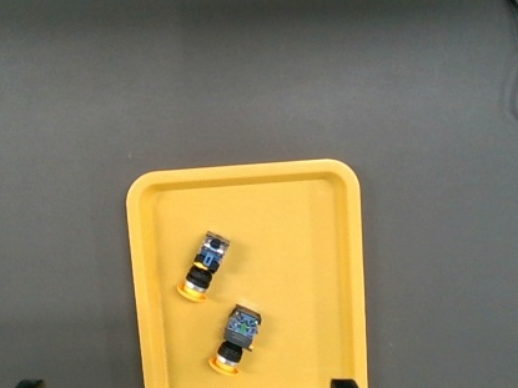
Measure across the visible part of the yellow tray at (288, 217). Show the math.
Real span ≈ 26.6 cm
Opposite edges: (138, 312), (363, 296)
Span in the image = sqrt((363 - 138)^2 + (312 - 296)^2) = 226 px
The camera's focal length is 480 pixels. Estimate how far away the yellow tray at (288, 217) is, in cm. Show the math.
Depth = focal length * real span / span in the image = 480 * 26.6 / 226 = 56.5 cm
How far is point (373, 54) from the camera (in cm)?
55.5
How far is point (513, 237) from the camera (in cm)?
57.0
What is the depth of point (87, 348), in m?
0.618
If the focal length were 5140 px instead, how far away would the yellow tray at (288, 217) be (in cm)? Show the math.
Depth = focal length * real span / span in the image = 5140 * 26.6 / 226 = 605.0 cm
